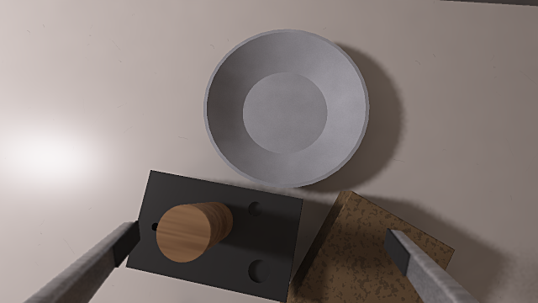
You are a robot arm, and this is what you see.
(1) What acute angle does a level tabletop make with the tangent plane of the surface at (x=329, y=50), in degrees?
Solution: 39
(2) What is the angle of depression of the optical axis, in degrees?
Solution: 80
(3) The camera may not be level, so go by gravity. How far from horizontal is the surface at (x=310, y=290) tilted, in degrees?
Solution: 0
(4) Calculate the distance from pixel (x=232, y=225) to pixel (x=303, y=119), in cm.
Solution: 12
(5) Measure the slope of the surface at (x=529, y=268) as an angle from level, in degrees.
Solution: 0
